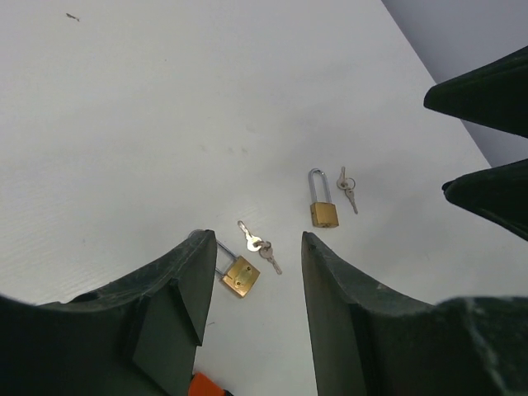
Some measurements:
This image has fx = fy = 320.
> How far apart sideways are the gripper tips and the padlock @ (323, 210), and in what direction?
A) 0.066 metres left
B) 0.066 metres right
B) 0.066 metres right
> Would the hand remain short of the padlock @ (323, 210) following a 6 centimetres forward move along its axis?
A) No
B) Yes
B) Yes
